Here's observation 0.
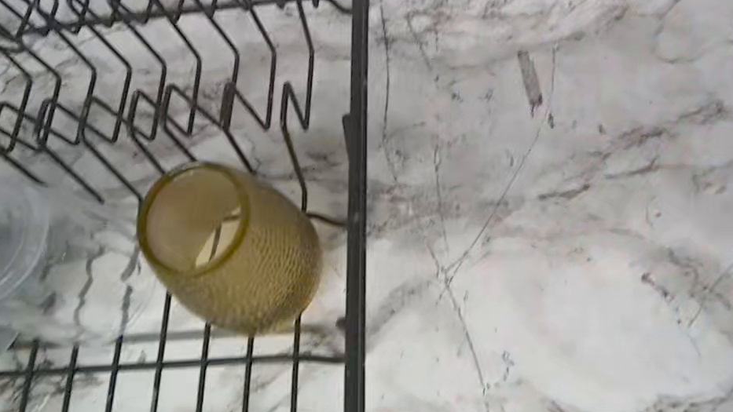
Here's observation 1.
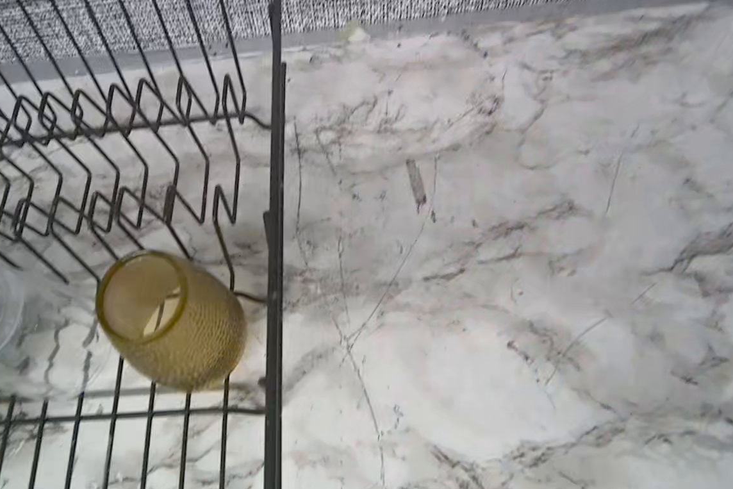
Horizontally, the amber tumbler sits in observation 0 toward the left.
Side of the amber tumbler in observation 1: left.
